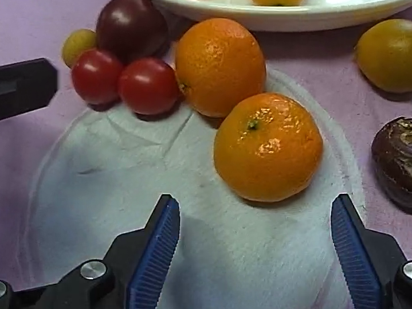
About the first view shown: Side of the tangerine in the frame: right.
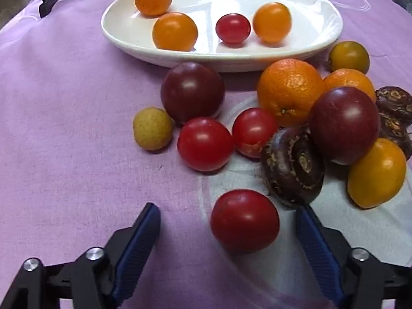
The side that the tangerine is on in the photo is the right.
